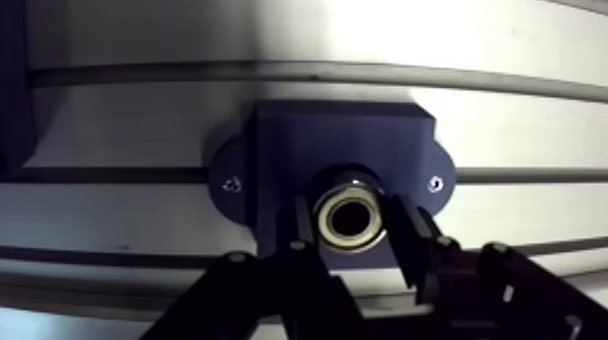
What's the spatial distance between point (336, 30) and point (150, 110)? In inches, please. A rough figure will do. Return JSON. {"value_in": 4}
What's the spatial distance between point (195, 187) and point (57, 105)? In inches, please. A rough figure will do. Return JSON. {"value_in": 3}
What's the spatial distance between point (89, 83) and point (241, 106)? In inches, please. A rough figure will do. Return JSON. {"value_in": 3}
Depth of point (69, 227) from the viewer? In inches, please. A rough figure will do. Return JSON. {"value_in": 8}
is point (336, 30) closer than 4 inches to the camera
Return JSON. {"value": false}
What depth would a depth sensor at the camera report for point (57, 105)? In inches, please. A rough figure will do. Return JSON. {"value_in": 7}
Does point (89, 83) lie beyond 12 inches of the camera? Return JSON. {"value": false}
